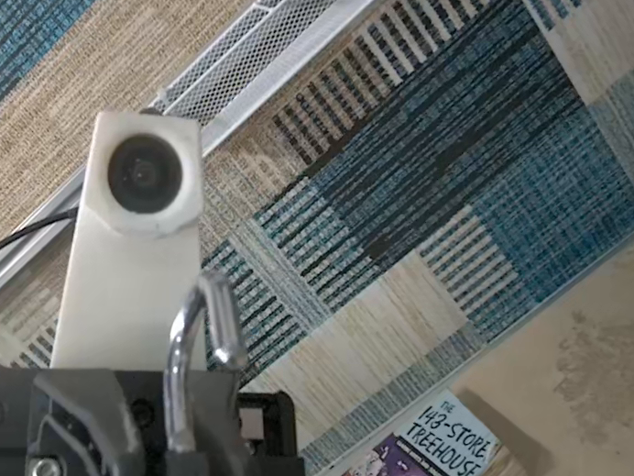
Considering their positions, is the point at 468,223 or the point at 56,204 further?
the point at 468,223

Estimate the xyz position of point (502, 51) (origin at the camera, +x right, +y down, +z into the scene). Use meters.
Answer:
(0.172, -0.169, 0.665)

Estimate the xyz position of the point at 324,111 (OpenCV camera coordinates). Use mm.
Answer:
(2, -118, 641)

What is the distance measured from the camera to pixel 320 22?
20.46 inches

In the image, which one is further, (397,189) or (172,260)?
(397,189)

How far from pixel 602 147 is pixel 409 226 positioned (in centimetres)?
20.6

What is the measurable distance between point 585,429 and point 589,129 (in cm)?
30.1

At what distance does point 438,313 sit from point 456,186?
0.135 metres

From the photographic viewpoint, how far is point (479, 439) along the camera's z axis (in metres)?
0.555

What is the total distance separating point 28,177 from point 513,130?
49.5cm

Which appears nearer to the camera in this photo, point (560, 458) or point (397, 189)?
point (560, 458)

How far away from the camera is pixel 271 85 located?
0.519 m

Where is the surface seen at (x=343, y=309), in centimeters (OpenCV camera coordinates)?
(2.3, 7.5, 70.9)

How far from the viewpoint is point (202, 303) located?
0.445ft

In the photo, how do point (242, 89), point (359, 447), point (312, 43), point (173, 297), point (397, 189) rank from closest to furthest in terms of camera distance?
point (173, 297) < point (312, 43) < point (242, 89) < point (397, 189) < point (359, 447)

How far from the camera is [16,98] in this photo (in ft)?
1.842

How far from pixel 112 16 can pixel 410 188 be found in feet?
1.124

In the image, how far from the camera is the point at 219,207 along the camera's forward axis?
0.644 metres

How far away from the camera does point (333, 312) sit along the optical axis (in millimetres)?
708

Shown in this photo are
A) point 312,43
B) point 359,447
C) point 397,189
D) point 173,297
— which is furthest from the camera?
point 359,447

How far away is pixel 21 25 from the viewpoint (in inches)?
21.44

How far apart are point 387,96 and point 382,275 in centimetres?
17.9

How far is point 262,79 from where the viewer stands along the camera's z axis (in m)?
0.535
